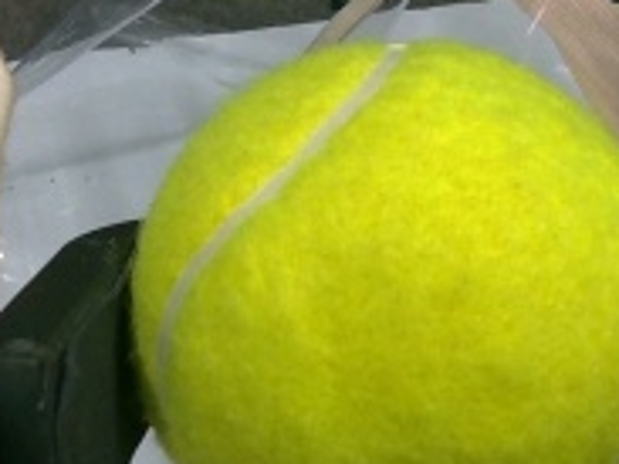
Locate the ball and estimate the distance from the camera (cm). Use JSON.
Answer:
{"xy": [410, 313], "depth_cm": 6.7}

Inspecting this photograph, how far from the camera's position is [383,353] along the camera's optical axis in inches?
2.68

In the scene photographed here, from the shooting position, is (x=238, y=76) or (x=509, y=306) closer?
(x=509, y=306)

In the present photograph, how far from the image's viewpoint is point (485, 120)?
0.074 m

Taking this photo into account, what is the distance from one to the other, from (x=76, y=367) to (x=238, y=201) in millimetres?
22

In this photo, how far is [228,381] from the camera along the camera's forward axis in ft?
0.240

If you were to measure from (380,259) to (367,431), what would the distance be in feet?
0.054

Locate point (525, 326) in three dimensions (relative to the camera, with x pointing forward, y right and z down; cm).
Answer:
(6.7, 2.0, 0.9)

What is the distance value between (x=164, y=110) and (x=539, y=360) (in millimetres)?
322

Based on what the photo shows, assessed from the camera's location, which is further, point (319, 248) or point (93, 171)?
point (93, 171)

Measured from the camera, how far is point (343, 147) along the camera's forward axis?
72 millimetres

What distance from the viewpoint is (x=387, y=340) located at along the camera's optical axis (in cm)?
6.8

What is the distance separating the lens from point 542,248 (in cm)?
6.9

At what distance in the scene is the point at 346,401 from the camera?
0.069 m

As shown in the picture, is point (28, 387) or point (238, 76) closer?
point (28, 387)

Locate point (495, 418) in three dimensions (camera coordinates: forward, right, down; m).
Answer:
(0.068, 0.017, 0.017)

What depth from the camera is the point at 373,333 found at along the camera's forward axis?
0.068 m

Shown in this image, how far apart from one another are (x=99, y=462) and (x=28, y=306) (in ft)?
0.058
